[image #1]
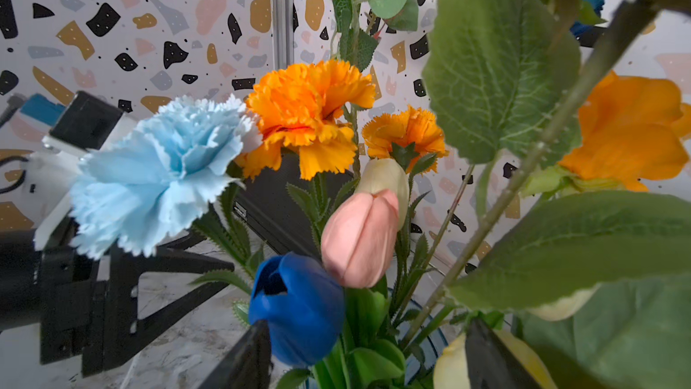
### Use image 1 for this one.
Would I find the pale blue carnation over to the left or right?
left

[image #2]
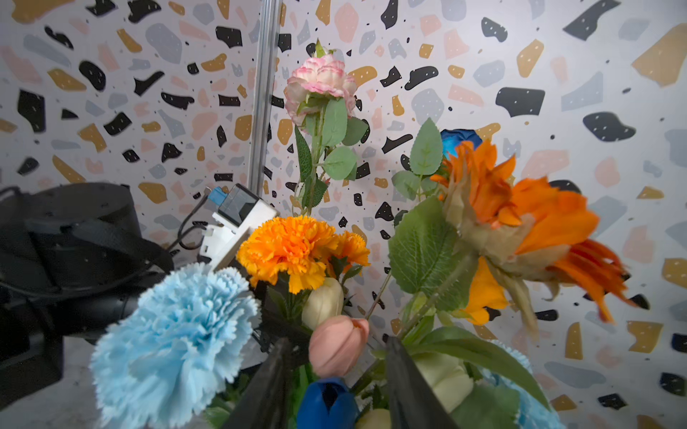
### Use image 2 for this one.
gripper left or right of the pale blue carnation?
right

